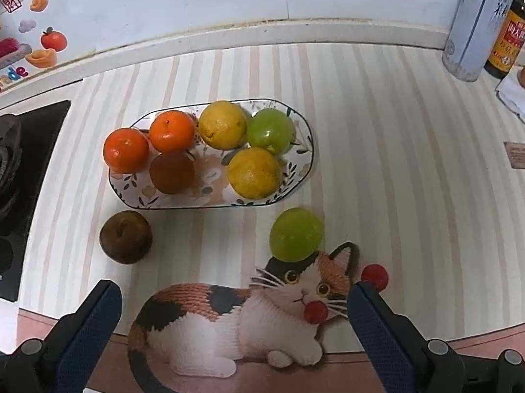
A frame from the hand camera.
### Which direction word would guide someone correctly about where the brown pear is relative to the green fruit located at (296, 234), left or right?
left

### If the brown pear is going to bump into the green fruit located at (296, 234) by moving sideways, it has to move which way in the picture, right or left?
right

